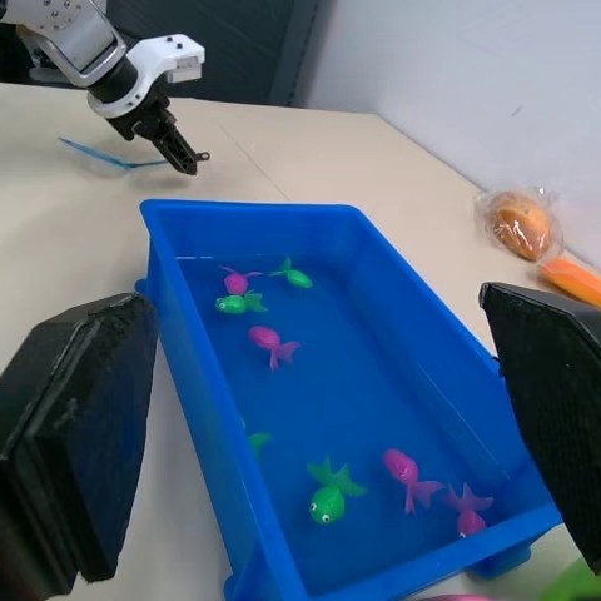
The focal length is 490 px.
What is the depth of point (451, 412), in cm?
33.2
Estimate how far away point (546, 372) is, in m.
0.076
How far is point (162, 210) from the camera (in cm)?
33.2
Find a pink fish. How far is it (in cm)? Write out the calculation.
Location: (402, 466)
Edge pixels: (385, 465), (430, 503)
Span in the image = √((430 − 385)² + (503 − 465)²) = 59 px
Actual span ≈ 3.3 cm
Depth = focal length × actual span ÷ span in the image = 490 × 3.3 ÷ 59 = 27.4 cm
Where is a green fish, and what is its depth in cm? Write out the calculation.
Location: (327, 507)
Edge pixels: (308, 465), (344, 510)
Span in the image = √((344 − 308)² + (510 − 465)²) = 58 px
Actual span ≈ 3.3 cm
Depth = focal length × actual span ÷ span in the image = 490 × 3.3 ÷ 58 = 27.9 cm
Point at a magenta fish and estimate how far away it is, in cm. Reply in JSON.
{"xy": [236, 282], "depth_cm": 38.1}
